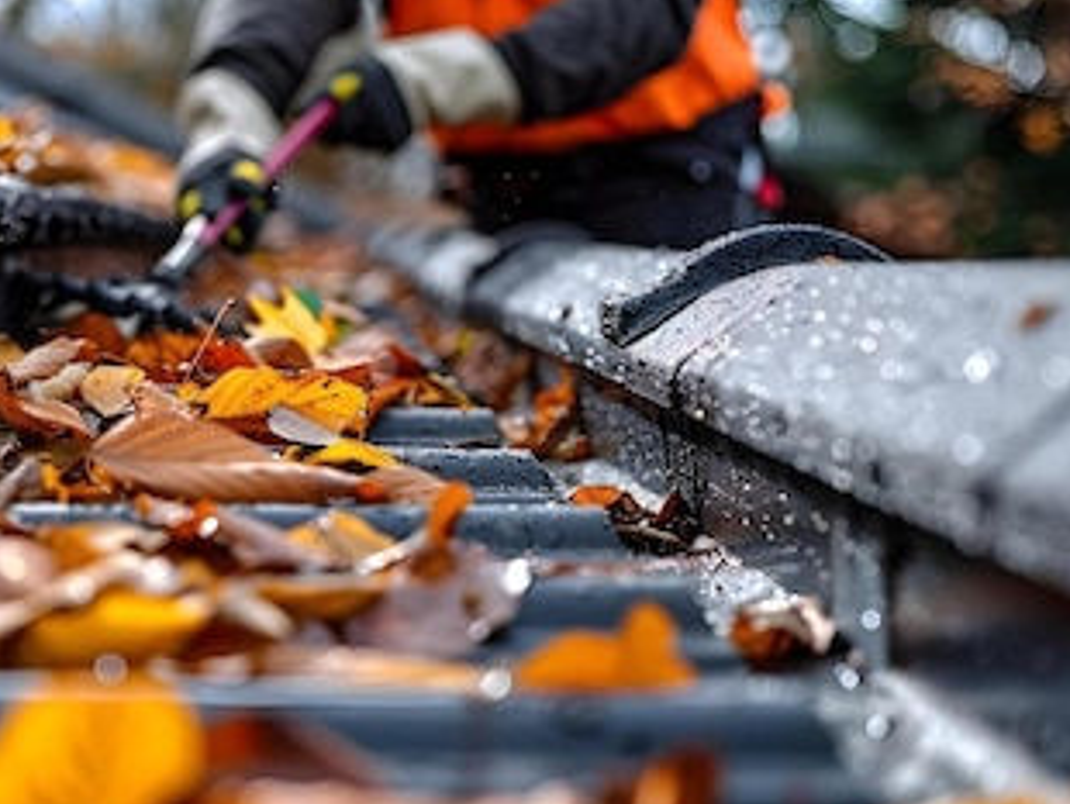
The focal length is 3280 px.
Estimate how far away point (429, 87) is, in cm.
280.3
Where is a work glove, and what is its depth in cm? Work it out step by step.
Pixel: (419, 87)
Endpoints: (322, 94), (509, 70)
Size in the image = √((509 − 322)² + (94 − 70)²) = 189 px
Actual size ≈ 16.1 cm
Depth = focal length × actual size ÷ size in the image = 3280 × 16.1 ÷ 189 = 279.4 cm
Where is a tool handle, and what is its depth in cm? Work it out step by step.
Pixel: (236, 208)
Endpoints: (157, 281), (336, 101)
Size in the image = √((336 − 157)² + (281 − 101)²) = 254 px
Actual size ≈ 20.1 cm
Depth = focal length × actual size ÷ size in the image = 3280 × 20.1 ÷ 254 = 259.6 cm
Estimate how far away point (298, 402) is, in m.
1.808
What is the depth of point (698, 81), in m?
3.114
